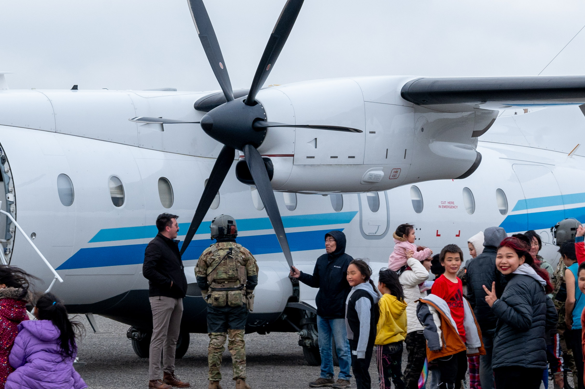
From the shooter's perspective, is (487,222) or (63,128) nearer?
(63,128)

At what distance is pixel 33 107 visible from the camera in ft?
45.4

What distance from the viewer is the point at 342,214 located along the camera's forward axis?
54.1 feet

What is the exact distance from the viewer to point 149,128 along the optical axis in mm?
14845

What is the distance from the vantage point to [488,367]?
1091 centimetres

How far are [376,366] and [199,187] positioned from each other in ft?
11.6

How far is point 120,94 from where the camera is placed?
14869mm

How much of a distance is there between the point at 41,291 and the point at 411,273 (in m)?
4.87

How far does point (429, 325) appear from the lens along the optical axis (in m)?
10.3

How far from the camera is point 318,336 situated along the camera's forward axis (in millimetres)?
14038

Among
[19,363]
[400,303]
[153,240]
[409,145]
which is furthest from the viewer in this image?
[409,145]

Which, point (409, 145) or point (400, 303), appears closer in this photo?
point (400, 303)

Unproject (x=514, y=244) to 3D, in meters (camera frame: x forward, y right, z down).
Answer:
(8.22, 1.59, 0.36)

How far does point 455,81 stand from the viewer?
1475 centimetres

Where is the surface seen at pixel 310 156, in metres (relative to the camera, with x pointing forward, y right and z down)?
(14.57, 0.23, -0.48)

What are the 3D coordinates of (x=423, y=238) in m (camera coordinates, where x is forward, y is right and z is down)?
(17.37, 1.99, 0.67)

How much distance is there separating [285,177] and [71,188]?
2705mm

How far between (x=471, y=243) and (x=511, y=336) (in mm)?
5779

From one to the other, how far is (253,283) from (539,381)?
503 cm

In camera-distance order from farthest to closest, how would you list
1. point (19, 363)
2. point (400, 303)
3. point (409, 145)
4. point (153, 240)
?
point (409, 145)
point (153, 240)
point (400, 303)
point (19, 363)

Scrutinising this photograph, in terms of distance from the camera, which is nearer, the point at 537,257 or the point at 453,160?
the point at 537,257

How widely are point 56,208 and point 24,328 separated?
604 cm

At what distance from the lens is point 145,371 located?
14.3m
